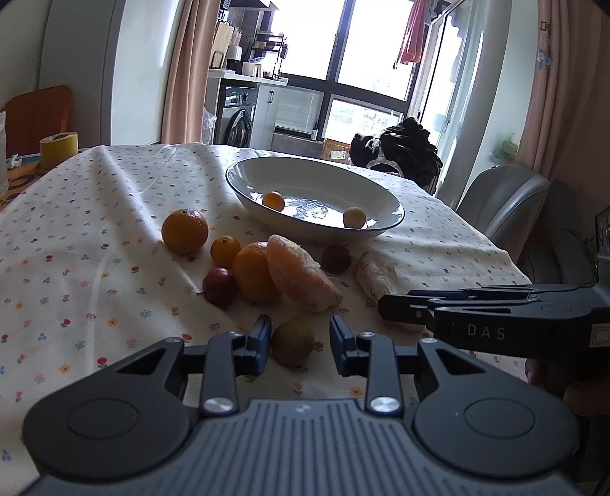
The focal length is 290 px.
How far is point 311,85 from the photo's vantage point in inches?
97.98

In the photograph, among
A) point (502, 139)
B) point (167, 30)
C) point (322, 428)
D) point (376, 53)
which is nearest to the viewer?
point (322, 428)

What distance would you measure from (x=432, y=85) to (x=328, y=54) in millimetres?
1157

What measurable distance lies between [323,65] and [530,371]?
3005 mm

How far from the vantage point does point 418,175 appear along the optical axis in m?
1.172

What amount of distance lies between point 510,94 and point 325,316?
146.4 centimetres

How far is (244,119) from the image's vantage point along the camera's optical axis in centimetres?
183.0

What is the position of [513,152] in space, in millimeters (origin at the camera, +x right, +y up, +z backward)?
(1039, 498, -1035)

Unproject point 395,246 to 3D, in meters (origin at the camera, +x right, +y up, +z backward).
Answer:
(0.107, 0.009, -0.313)

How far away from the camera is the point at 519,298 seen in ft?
0.500

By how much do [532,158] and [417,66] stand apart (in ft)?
5.683

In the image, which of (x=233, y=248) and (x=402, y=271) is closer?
(x=233, y=248)

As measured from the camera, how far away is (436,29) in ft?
5.042

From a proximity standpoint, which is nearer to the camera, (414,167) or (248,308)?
(248,308)

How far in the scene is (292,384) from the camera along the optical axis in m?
0.144

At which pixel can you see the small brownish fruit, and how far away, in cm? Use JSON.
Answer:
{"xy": [292, 342], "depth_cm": 15.4}

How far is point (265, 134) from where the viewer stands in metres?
2.487

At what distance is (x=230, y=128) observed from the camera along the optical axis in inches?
65.68
